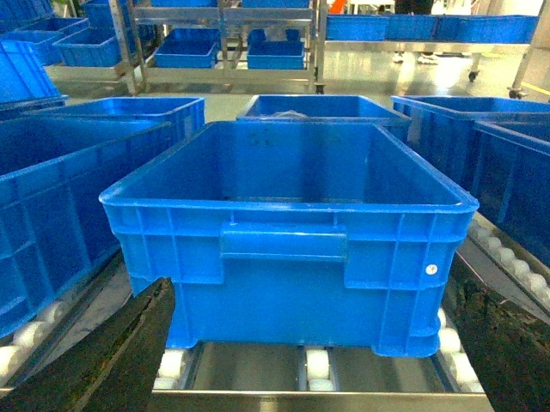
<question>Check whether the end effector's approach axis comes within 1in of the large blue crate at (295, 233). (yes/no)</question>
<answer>No</answer>
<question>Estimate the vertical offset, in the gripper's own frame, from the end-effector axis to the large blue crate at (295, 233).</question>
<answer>Down: 79mm</answer>
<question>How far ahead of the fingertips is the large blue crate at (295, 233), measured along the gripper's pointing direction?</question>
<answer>149mm</answer>
